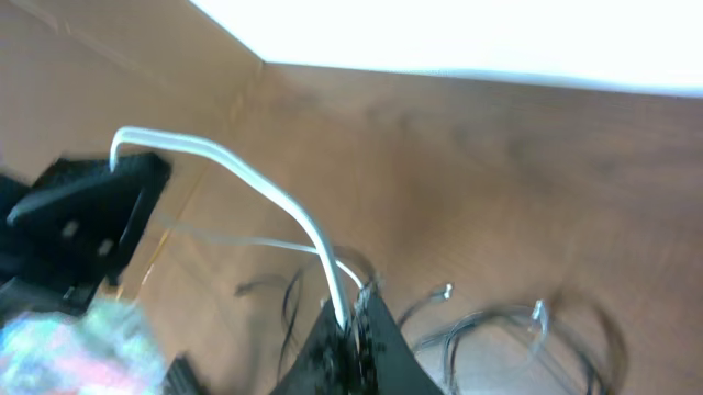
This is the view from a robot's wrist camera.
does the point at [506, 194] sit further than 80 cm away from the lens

no

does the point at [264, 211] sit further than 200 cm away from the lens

no

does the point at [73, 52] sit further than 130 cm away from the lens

no

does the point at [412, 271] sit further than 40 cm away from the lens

yes

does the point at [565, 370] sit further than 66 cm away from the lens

no

